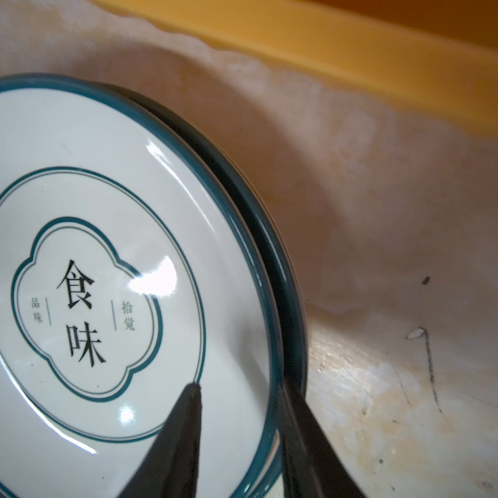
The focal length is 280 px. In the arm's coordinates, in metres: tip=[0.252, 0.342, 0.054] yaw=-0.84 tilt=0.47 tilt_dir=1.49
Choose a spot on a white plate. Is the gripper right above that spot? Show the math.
White plate: pixel (67, 223)
Where the gripper would land: (241, 382)
Error right in the picture ≈ -0.080 m
Error up in the picture ≈ 0.052 m
Picture right, in the arm's axes = (cos(yaw), sin(yaw)) = (cos(-0.84), sin(-0.84)) = (0.667, -0.745)
Picture up, in the arm's axes = (-sin(yaw), cos(yaw)) = (0.745, 0.667)
Move = error right * picture right + error up * picture up = -0.080 * (0.667, -0.745) + 0.052 * (0.745, 0.667) = (-0.015, 0.094) m
Target = tip + move = (0.252, 0.342) + (-0.015, 0.094) = (0.237, 0.436) m
Distance to move = sqrt((-0.015)^2 + 0.094^2) = 0.095 m
Lined up (within 0.02 m)? 0.095 >= 0.02, so no
